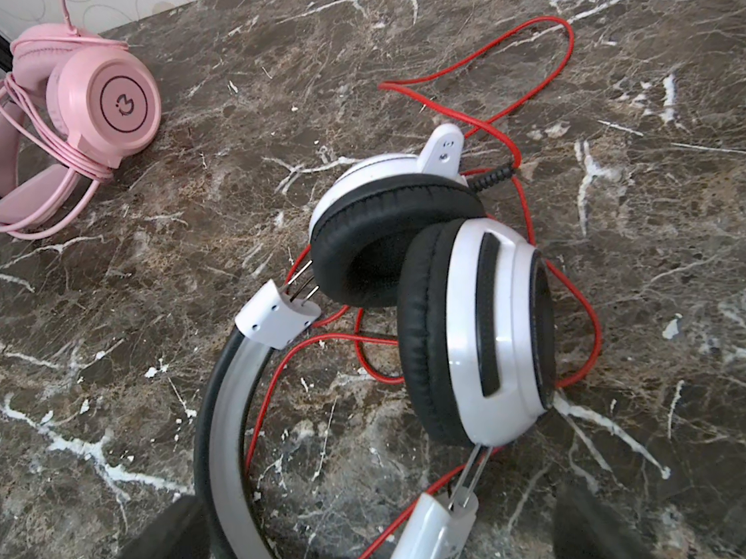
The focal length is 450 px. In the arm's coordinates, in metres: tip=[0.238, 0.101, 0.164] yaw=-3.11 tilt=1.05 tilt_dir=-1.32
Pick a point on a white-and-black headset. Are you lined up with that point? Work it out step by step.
White-and-black headset: pixel (412, 204)
Spot straight below the gripper: (492, 533)
Gap right in the image ≈ -0.006 m
Gap up in the image ≈ 0.126 m
Image right, in the arm's axes = (cos(yaw), sin(yaw)) = (cos(-3.11), sin(-3.11)) = (-1.000, -0.032)
Image up, in the arm's axes = (-sin(yaw), cos(yaw)) = (0.032, -1.000)
Move = gap right × image right + gap up × image up = -0.006 × (-1.000, -0.032) + 0.126 × (0.032, -1.000) = (0.010, -0.126) m
New position = tip + move = (0.238, 0.101) + (0.010, -0.126) = (0.248, -0.025) m
Length of the move = √(0.010² + (-0.126)²) = 0.126 m
Lined up (within 0.02 m)? 0.126 ≥ 0.02, so no
